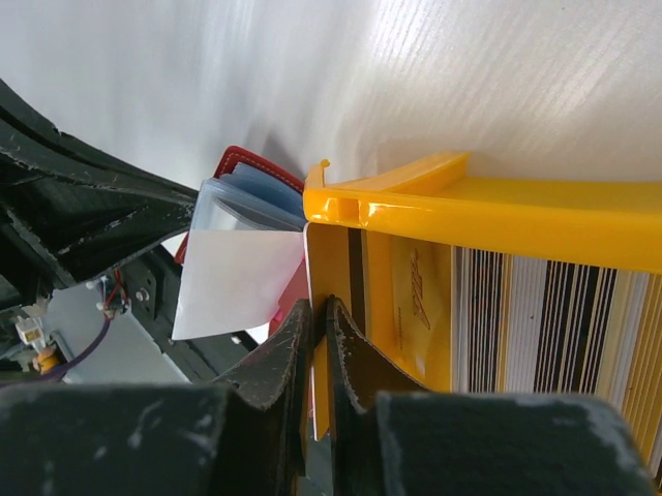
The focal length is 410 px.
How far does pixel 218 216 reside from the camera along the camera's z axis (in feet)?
0.682

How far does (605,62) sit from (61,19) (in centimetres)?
38.9

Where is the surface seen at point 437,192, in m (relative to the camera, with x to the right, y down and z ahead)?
(0.039, -0.021, 0.148)

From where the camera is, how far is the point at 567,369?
156mm

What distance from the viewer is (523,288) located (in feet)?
0.512

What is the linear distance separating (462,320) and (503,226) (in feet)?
0.309

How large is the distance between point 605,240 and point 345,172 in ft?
0.457

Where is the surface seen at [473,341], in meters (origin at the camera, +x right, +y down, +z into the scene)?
(0.063, 0.040, 0.178)

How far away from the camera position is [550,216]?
0.086 metres

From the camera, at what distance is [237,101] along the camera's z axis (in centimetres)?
23.6

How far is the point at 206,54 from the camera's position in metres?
0.238

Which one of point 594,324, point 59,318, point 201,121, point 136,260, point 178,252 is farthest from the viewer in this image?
point 59,318

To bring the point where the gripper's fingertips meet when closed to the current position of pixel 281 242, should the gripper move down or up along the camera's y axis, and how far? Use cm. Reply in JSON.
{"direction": "up", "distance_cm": 2.5}

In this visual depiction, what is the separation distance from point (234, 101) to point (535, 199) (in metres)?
0.179

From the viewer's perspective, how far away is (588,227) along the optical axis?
3.22 inches

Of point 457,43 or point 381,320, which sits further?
point 381,320

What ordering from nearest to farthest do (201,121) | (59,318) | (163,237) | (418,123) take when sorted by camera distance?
1. (418,123)
2. (163,237)
3. (201,121)
4. (59,318)

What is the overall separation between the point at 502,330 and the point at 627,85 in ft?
0.319

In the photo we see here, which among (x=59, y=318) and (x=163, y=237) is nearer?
(x=163, y=237)

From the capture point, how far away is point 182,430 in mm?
31

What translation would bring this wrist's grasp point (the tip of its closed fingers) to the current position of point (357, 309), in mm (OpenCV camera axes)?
(14, 3, 13)

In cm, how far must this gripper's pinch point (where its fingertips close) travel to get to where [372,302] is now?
3.6

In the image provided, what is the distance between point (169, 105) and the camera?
0.913 ft

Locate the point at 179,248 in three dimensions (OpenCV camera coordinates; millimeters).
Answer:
(-117, -2, 312)

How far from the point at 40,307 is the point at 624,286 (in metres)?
0.251

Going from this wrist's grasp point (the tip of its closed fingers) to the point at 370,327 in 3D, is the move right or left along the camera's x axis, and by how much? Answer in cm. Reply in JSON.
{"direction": "right", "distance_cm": 2.1}
